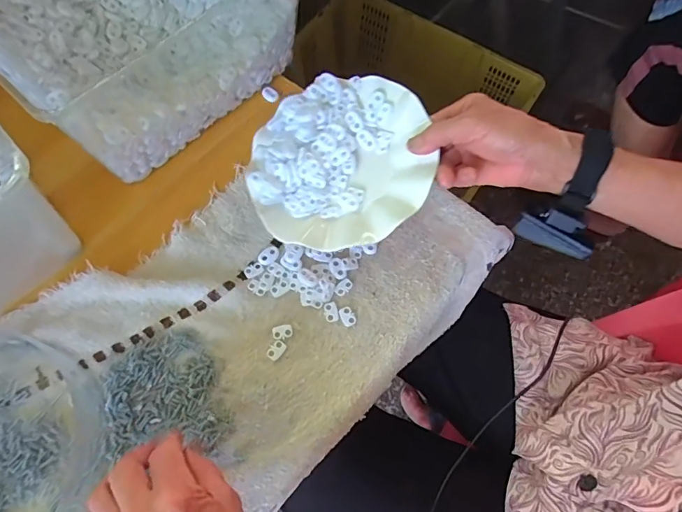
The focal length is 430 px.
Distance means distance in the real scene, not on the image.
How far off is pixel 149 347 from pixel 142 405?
0.050m

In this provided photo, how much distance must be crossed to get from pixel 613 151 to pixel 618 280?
71.6cm

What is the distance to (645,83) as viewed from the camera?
70.1 centimetres

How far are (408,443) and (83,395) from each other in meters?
0.326

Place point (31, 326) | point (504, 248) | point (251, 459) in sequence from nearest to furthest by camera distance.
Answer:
point (251, 459)
point (31, 326)
point (504, 248)

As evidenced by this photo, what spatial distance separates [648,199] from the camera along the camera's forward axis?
382 millimetres

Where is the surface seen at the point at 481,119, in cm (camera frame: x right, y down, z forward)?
(11.9, -11.6, 37.0)

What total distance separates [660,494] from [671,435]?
0.061 metres

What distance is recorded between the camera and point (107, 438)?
366mm

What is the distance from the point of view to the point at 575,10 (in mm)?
1063

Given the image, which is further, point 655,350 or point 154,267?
point 655,350

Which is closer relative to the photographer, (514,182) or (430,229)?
(514,182)

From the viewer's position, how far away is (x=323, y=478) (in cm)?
43.7

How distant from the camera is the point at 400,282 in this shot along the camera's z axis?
1.411ft

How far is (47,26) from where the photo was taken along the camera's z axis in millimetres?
469

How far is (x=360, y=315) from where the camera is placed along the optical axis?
0.418 metres

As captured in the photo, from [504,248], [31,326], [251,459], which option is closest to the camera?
[251,459]

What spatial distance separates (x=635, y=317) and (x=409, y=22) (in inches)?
28.35

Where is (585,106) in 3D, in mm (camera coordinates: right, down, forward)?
(602, -367, 1068)

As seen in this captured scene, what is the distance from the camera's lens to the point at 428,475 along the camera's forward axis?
0.443 m

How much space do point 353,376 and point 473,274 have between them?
168 mm

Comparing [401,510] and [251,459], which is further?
[401,510]

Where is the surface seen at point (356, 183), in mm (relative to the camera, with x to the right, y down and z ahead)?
(15, -71, 429)
